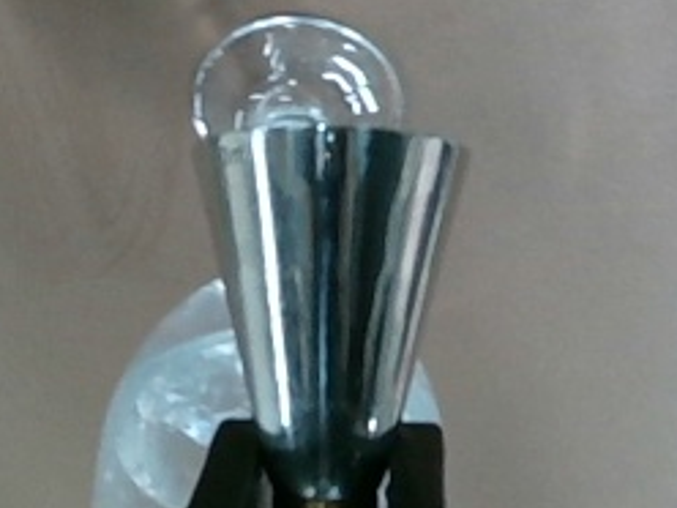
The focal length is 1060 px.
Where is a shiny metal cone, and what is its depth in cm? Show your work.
Location: (326, 211)
Opposite edges: (333, 127), (333, 498)
Apparent size = 498 − 127 = 371 px
Real size ≈ 5.1 cm
Depth = focal length × real size ÷ apparent size = 1060 × 5.1 ÷ 371 = 14.6 cm
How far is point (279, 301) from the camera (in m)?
0.144
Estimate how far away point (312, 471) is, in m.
0.145
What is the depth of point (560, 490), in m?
0.481
